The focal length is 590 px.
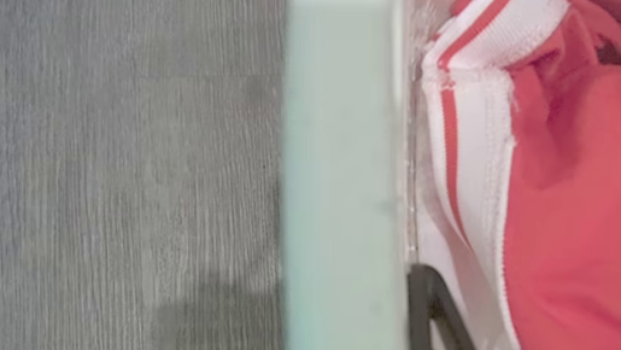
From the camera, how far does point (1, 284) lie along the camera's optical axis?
0.381 metres

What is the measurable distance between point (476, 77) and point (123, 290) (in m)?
0.293

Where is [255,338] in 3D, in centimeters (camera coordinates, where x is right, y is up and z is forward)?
(-3.3, -10.0, 36.5)

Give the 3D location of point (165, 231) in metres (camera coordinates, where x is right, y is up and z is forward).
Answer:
(-0.087, -0.035, 0.377)

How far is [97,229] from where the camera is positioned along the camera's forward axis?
1.247 ft

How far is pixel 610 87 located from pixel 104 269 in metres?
0.319

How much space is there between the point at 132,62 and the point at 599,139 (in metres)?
0.320

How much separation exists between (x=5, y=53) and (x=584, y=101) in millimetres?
369

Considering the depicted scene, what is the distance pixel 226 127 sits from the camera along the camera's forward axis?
15.07 inches

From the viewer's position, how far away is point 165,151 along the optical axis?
0.383m

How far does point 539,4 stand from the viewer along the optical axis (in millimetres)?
147

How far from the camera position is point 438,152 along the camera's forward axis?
13.4 centimetres

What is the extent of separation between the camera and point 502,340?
13.3 cm

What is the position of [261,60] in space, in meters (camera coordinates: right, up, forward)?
(-0.030, 0.071, 0.387)

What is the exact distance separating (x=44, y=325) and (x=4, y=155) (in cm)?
10.7

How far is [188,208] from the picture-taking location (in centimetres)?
37.8

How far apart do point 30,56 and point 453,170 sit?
1.124 ft

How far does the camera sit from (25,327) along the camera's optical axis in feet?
1.235
